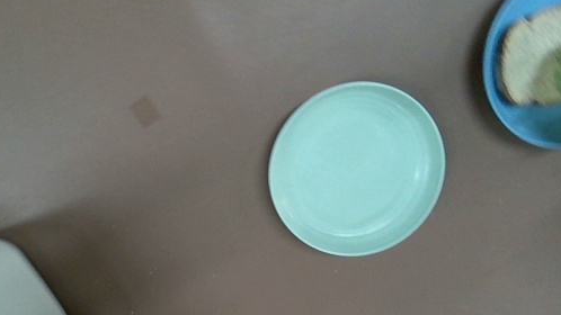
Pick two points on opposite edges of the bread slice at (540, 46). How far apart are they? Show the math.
True span ≈ 9.4 cm
Opposite edges: (540, 12), (540, 102)
Apparent span = 102 − 12 = 90 px
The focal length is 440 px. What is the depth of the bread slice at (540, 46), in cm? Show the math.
Depth = focal length × true span ÷ apparent span = 440 × 9.4 ÷ 90 = 46.0 cm
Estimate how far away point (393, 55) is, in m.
0.481
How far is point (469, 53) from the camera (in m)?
0.481
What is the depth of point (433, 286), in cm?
55.2
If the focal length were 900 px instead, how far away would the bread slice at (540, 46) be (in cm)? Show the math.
Depth = focal length × true span ÷ apparent span = 900 × 9.4 ÷ 90 = 94.0 cm
